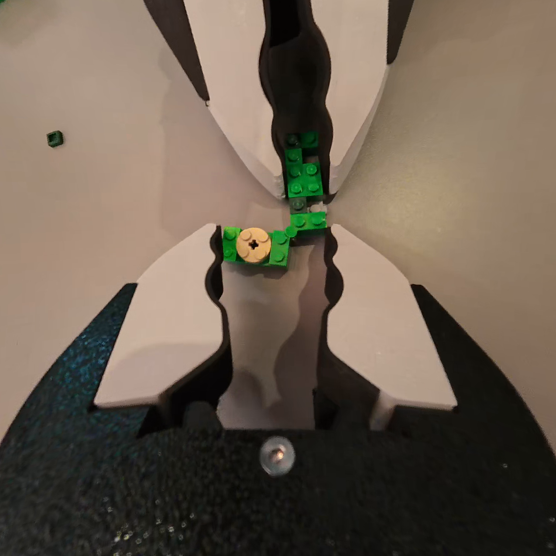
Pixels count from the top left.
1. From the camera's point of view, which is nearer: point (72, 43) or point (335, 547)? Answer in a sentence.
Of the two, point (72, 43) and point (335, 547), the one nearest the camera is point (335, 547).
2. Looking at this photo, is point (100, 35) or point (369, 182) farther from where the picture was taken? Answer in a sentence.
Comparing how far point (100, 35) and point (369, 182) are from the camera, the farther is point (100, 35).
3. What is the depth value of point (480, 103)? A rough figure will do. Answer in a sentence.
From the look of it, point (480, 103) is 0.14 metres from the camera.
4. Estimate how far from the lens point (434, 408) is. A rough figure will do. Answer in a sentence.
The estimated depth of point (434, 408) from the camera is 0.06 metres.
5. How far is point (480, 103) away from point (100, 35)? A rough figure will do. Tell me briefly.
The Euclidean distance from point (480, 103) to point (100, 35) measures 0.23 metres.
